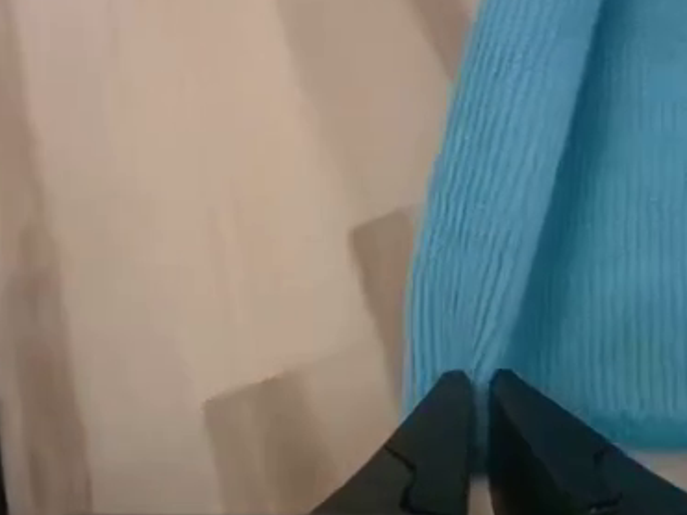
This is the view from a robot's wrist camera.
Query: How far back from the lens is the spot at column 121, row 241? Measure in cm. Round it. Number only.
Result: 16
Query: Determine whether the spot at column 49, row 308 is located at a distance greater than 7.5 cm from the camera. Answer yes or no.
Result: yes
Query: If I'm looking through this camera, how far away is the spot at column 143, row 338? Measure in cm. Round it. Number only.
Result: 15
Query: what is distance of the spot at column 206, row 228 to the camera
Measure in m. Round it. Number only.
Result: 0.15
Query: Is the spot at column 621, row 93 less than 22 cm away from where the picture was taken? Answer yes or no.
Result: yes
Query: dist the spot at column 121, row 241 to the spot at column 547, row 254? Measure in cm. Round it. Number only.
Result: 10
